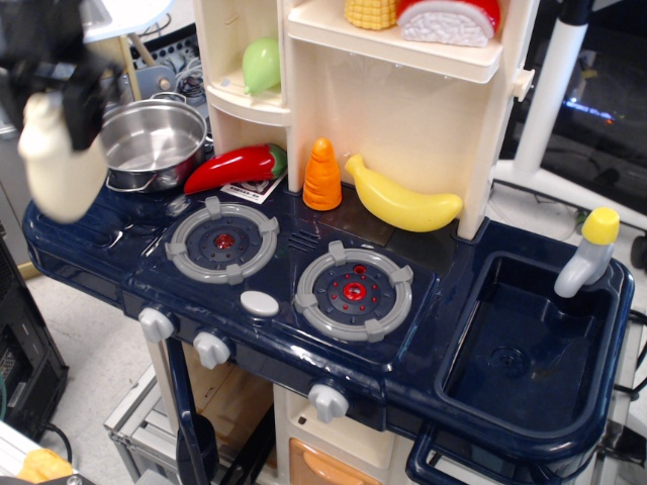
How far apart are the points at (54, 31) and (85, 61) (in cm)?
2.2
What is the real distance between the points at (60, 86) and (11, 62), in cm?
3.2
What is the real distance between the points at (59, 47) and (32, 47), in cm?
1.5
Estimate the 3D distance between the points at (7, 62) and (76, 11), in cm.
5.1
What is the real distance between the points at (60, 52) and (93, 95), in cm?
2.9
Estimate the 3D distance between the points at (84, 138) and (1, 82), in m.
0.054
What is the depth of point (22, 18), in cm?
32.7
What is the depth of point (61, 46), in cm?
35.2
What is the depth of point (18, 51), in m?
0.343
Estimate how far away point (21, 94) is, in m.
0.383
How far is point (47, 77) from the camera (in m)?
0.362
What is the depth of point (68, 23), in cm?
35.4
